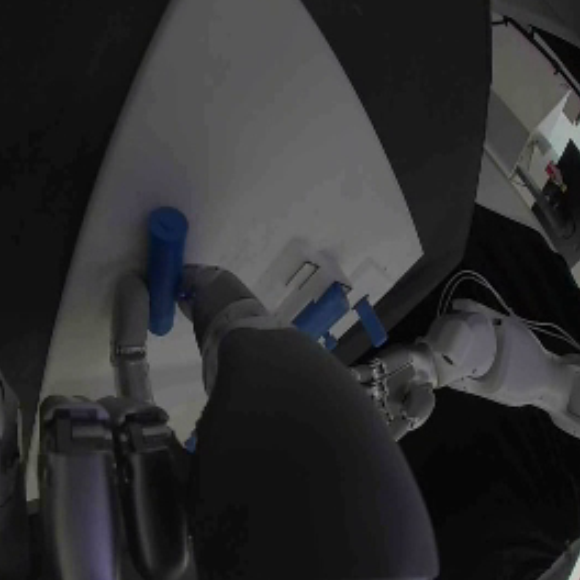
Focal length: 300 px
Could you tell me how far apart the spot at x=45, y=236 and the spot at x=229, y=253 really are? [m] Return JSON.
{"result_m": 0.082}
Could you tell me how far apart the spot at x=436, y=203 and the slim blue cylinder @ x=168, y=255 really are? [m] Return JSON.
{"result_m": 0.282}
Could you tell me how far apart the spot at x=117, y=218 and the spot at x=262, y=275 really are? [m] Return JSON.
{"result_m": 0.097}
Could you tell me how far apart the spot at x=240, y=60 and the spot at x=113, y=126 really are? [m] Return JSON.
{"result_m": 0.040}
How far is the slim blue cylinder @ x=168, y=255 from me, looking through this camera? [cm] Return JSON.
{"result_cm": 9.7}
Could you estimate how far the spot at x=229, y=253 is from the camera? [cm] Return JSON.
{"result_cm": 14.0}
